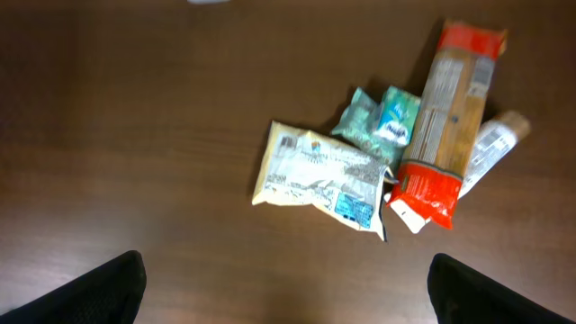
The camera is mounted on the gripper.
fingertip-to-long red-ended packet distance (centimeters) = 40
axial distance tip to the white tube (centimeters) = 30
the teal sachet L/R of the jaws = right
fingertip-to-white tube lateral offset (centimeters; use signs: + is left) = -29
